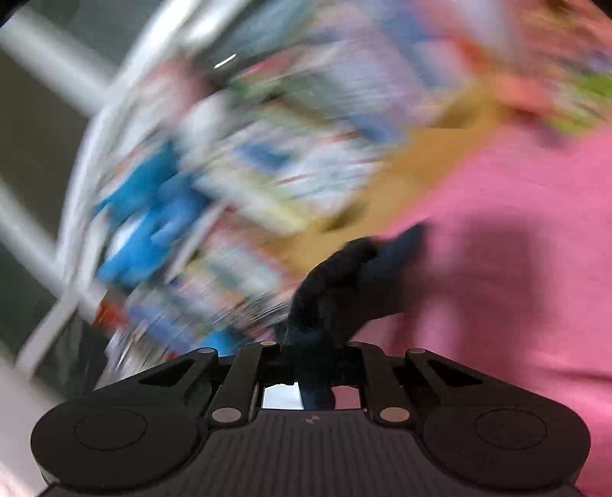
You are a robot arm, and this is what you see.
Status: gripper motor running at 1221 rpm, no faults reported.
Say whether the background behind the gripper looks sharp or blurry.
Blurry
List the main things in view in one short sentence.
A black gripper, a dark object by its jaws, a pink cloth, blue toy-like figures and a blurry row of colourful items are in view.
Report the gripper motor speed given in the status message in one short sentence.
The gripper motor is running at 1221 rpm.
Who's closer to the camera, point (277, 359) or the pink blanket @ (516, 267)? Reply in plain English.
point (277, 359)
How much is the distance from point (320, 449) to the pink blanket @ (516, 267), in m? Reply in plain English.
Around 0.240 m, point to point.
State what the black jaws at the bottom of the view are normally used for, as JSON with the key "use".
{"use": "gripping and holding objects"}
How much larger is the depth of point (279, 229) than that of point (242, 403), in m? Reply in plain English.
0.432 m, approximately.
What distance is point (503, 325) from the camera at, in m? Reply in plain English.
0.189 m.
